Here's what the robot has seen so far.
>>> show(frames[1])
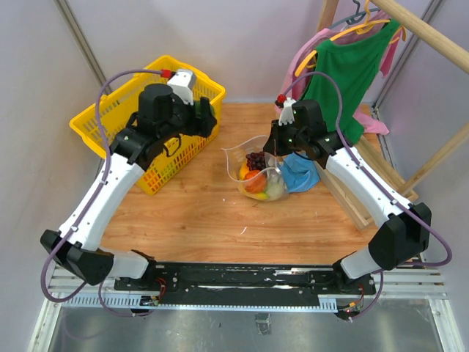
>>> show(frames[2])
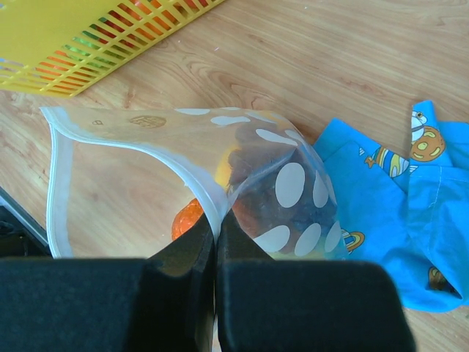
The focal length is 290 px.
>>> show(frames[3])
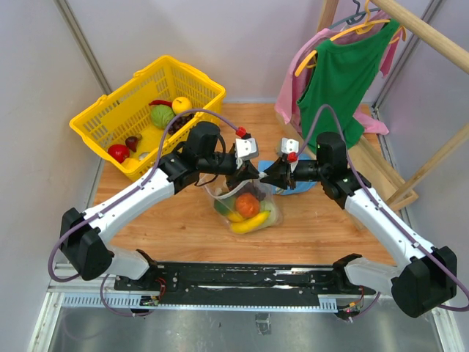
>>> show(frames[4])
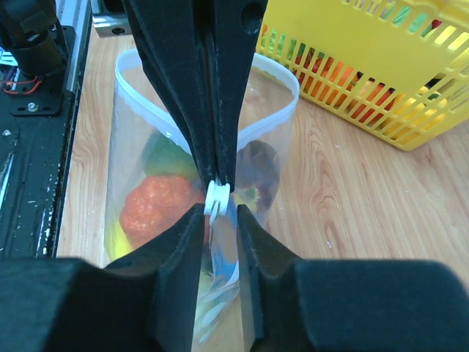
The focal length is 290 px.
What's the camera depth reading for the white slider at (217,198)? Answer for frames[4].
Roughly 0.128 m
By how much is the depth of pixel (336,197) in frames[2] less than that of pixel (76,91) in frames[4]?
0.131 m
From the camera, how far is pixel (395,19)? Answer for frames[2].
Roughly 0.316 m
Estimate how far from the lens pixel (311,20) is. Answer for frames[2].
Roughly 0.349 m
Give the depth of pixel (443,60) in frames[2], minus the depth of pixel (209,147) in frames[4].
0.176 m
